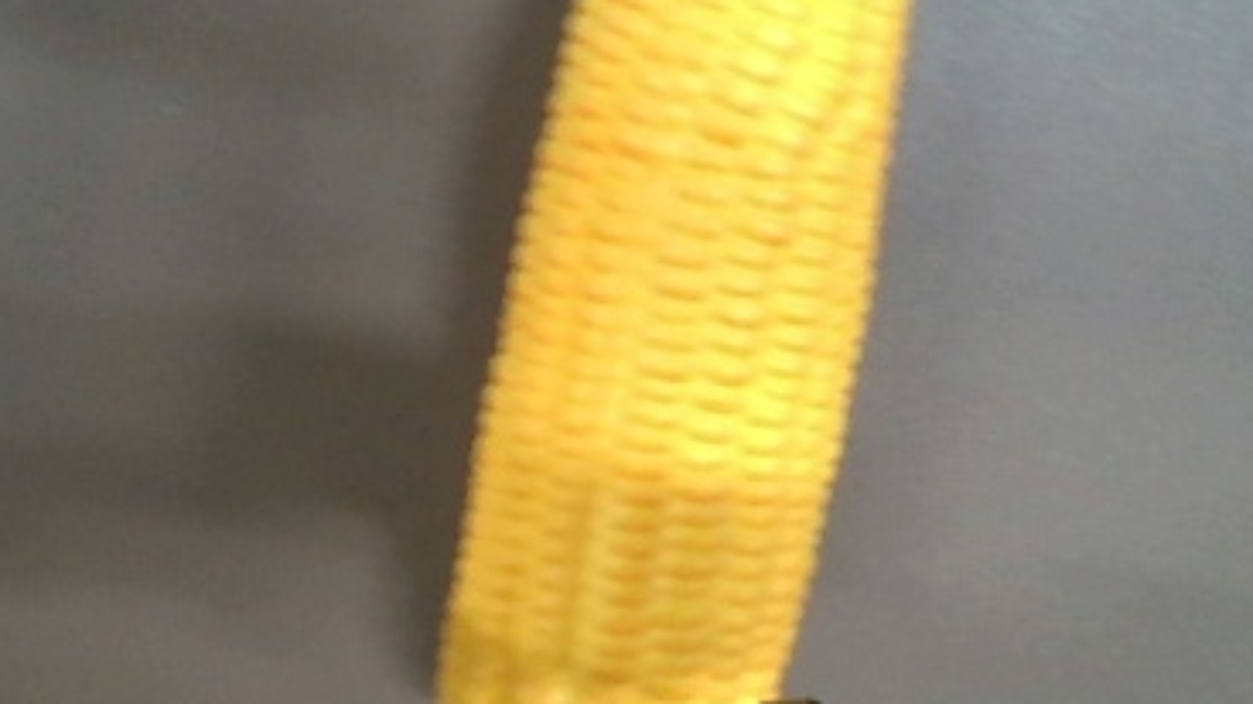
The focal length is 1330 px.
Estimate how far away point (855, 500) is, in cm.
21.4
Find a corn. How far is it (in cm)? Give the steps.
Location: (705, 343)
Edge pixels: (516, 226), (871, 297)
Apparent size = √((871 - 516)² + (297 - 226)²) = 362 px
Real size ≈ 4.8 cm
Depth = focal length × real size / apparent size = 1330 × 4.8 / 362 = 17.6 cm
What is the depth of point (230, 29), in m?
0.204
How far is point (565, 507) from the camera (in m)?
0.174
